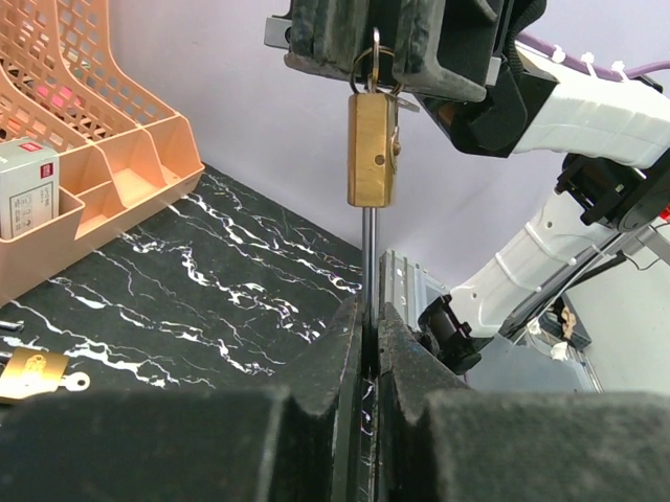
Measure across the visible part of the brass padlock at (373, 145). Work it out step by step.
Actual size ≈ 2.7 cm
Endpoints: (372, 207), (374, 92)
Apparent size = √((374 − 372)² + (207 − 92)²) = 115 px
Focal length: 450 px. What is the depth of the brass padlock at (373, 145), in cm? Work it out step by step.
Distance = focal length × actual size ÷ apparent size = 450 × 2.7 ÷ 115 = 10.6 cm
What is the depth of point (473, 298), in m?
0.54
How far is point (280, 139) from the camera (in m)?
0.74
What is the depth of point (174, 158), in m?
0.64
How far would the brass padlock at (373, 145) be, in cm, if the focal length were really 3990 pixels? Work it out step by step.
Distance = focal length × actual size ÷ apparent size = 3990 × 2.7 ÷ 115 = 93.7 cm
